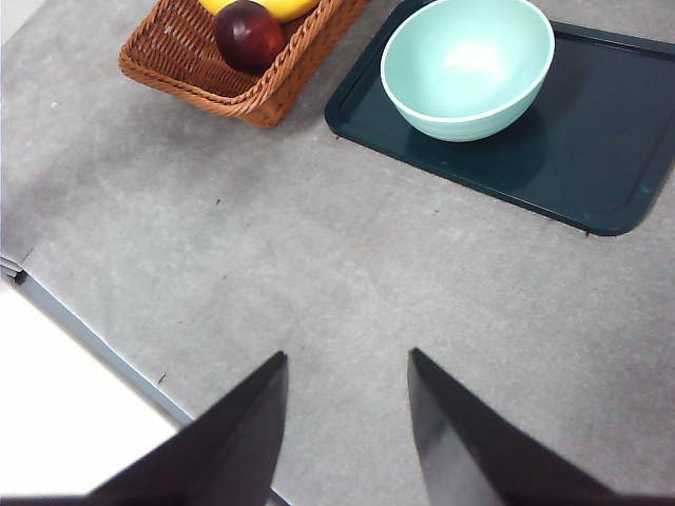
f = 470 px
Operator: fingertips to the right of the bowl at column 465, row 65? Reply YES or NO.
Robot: NO.
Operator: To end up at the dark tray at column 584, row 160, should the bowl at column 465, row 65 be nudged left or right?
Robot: right
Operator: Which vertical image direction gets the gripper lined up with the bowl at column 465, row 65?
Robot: up
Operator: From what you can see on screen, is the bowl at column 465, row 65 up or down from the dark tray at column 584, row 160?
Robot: up
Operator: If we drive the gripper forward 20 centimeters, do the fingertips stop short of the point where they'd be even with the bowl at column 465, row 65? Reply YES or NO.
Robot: YES.
